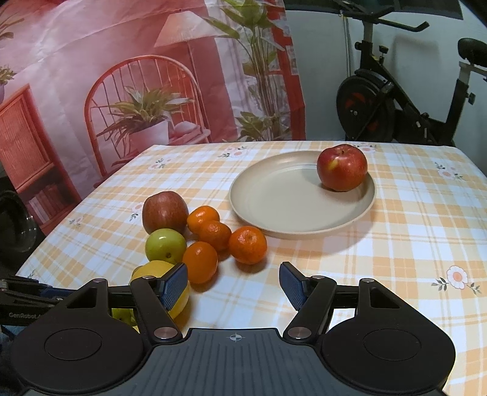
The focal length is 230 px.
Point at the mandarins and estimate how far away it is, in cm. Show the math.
Pixel: (247, 245)
Opposite edges: (228, 242), (267, 248)
Size in pixels = sqrt((267 - 228)^2 + (248 - 242)^2) = 39 px
True size ≈ 4.0 cm
Depth = focal length * true size / size in pixels = 230 * 4.0 / 39 = 23.6 cm
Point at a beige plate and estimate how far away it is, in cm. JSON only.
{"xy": [274, 194], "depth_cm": 31.8}
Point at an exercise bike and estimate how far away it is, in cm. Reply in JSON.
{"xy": [395, 100], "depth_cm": 86.7}
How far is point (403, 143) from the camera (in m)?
0.94
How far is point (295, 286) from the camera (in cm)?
10.4
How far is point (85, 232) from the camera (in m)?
0.37
